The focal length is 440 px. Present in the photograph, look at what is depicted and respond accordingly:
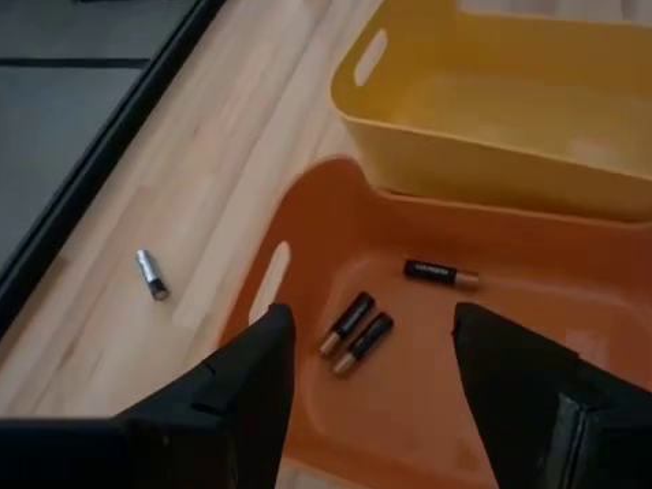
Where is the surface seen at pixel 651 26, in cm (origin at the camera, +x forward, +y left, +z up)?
(25.5, -18.9, 12.7)

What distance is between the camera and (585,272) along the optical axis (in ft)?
0.750

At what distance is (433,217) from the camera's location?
0.238m

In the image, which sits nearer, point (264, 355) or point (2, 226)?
point (264, 355)

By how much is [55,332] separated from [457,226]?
286mm

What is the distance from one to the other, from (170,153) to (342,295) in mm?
217

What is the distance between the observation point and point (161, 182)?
0.369 meters

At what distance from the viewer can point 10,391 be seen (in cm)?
30.1

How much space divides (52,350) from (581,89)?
1.337 feet

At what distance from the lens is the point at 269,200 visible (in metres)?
0.329

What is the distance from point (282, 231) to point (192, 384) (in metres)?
0.159

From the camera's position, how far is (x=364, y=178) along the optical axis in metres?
0.232

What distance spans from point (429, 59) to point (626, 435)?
0.327m

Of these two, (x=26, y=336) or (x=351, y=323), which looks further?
(x=26, y=336)

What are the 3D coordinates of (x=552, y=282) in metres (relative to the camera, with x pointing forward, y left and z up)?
(0.239, -0.123, -0.020)

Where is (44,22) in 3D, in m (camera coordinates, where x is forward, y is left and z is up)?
(2.541, 1.621, 1.280)

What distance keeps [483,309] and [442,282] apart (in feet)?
0.513

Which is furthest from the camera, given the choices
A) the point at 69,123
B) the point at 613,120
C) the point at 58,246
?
the point at 69,123

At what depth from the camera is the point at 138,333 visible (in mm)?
297

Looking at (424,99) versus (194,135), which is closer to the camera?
(424,99)

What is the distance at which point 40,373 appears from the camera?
0.301m

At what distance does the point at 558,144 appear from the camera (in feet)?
0.935

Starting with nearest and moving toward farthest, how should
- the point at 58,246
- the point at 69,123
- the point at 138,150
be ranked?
the point at 58,246, the point at 138,150, the point at 69,123
